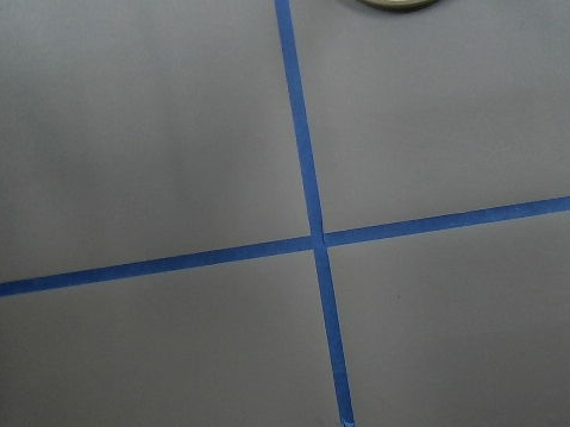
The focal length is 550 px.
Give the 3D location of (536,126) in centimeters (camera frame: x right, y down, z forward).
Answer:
(16.7, -5.8, 35.9)

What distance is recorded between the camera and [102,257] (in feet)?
1.282

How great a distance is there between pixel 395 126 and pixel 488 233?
0.314 feet

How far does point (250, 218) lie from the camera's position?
14.97 inches

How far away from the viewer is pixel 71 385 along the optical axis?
1.307 ft

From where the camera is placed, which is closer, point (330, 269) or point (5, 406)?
point (330, 269)

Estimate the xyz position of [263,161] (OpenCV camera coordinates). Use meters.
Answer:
(-0.014, -0.036, 0.377)

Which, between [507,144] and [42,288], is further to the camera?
[42,288]

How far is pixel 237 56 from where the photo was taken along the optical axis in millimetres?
373

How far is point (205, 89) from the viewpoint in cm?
37.6

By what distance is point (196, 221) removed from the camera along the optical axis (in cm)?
38.3

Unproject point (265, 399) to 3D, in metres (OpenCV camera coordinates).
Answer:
(-0.013, 0.129, 0.388)

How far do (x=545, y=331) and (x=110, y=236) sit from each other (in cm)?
30.5

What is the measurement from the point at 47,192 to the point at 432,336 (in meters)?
0.282

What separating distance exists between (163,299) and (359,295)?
0.135m

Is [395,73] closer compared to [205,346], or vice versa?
[395,73]

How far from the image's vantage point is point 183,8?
0.373 m

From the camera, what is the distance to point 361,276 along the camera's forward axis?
0.377 meters

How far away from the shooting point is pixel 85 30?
1.247 feet

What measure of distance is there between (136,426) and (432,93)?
30.8 cm

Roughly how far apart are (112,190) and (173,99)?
7.5 centimetres
